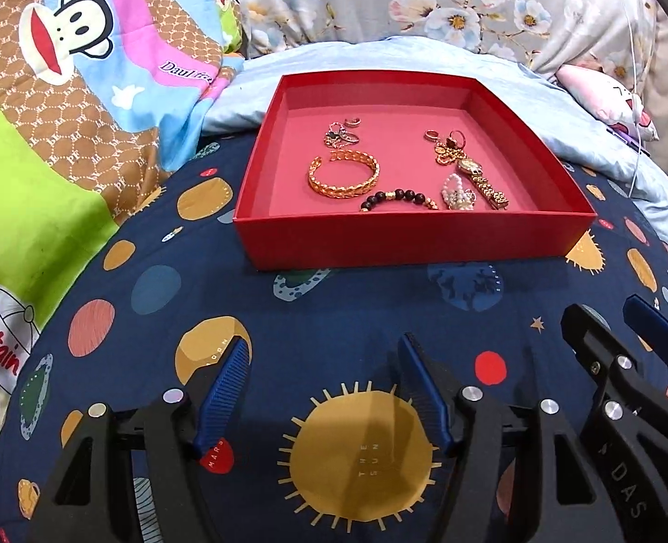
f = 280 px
Query: How far from the camera would you say the jewelry at pixel (343, 175) is?
(1) 225 mm
(2) 463 mm
Result: 1
Query: If I'm looking through this camera, how far away is point (474, 280)?
(1) 74 mm
(2) 348 mm
(3) 161 mm
(4) 34 mm
Result: 3
Query: Compute the norm of the vector from point (159, 176) to point (180, 417).
(1) 528 mm
(2) 313 mm
Result: 2
Query: Between point (180, 417) and point (381, 308), which is further from where the shot was taken?
(1) point (180, 417)
(2) point (381, 308)
Result: 2
Query: How far does the jewelry at pixel (343, 175) sit from the red tray at pixel (414, 241)?
(1) 166 mm
(2) 104 mm
Result: 2
Query: Work out how much farther point (159, 176) lies from the camera than the red tray at pixel (414, 241) does.
(1) 129 mm
(2) 70 mm
(3) 21 mm
(4) 38 mm
Result: 1
